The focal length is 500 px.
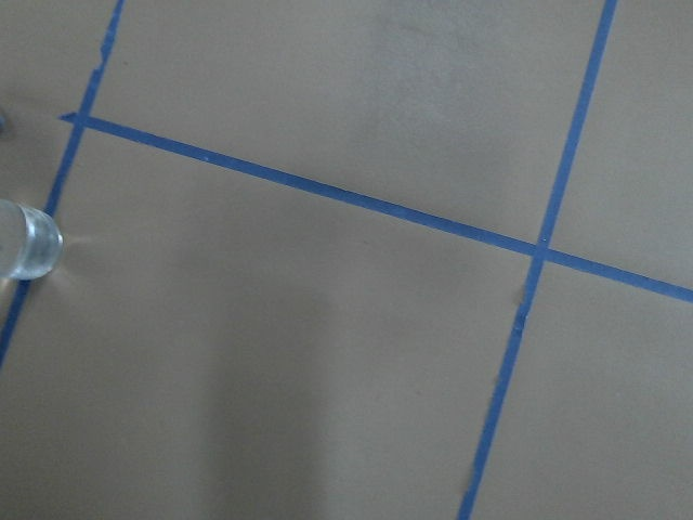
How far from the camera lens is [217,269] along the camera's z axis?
1.363 feet

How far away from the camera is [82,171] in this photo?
0.421 m

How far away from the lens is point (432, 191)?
16.44 inches

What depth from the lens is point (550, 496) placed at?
40.4cm

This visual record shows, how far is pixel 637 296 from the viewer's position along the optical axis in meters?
0.412

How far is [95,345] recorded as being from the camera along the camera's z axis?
41.2 cm

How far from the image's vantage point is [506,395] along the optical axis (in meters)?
0.408

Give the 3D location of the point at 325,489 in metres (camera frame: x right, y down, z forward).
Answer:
(-0.018, 0.187, 0.405)

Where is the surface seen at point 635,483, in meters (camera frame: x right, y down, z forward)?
(0.233, 0.183, 0.404)

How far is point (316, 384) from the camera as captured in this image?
410mm

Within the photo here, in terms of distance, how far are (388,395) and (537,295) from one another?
14.8cm

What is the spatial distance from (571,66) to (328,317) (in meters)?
0.294

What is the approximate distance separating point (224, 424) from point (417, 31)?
1.196ft

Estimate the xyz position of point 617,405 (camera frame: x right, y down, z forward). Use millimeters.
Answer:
(220, 120, 408)

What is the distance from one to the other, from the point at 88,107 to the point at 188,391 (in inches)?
9.99

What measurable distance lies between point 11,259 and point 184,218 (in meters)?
0.128

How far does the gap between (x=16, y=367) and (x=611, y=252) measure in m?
0.500

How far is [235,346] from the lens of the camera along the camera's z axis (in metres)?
0.412
